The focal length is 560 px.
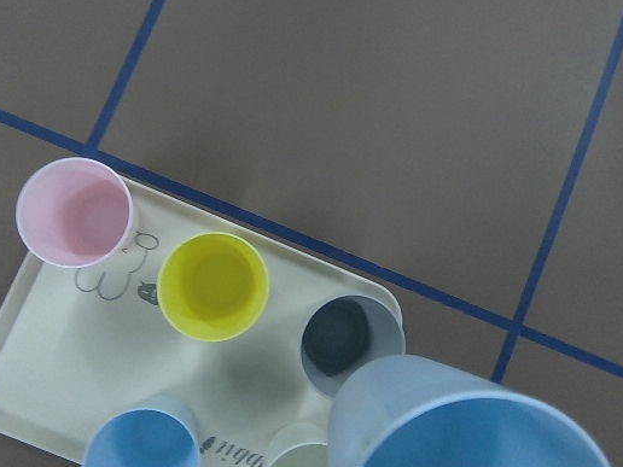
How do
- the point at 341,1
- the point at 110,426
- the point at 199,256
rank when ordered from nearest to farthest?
the point at 110,426, the point at 199,256, the point at 341,1

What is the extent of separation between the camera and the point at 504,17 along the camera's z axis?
1.693 ft

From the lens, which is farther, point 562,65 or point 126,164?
point 562,65

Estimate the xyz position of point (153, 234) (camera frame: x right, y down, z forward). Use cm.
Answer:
(-13.2, 0.1, 46.5)

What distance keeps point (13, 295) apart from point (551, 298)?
1.505 ft

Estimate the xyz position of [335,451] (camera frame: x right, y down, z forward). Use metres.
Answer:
(0.008, 0.076, 0.196)

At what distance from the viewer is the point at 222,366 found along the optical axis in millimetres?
464

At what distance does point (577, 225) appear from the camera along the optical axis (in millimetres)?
516

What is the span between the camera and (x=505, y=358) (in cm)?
50.1

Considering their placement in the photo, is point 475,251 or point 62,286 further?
point 475,251

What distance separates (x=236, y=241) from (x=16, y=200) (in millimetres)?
197

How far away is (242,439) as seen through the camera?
1.517 feet

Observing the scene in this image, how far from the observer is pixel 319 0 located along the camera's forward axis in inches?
19.53

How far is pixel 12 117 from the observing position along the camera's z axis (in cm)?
46.0

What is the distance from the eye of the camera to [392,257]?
0.49 m

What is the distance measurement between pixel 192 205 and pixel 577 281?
349mm

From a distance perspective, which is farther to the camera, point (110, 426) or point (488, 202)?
point (488, 202)

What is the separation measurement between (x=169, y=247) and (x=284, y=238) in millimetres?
97

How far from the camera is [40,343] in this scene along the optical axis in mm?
450

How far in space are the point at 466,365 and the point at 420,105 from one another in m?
0.23

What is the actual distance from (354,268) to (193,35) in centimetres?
24.6

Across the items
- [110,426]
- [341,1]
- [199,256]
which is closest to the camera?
[110,426]

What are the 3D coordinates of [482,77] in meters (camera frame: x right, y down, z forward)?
(0.155, -0.142, 0.511)
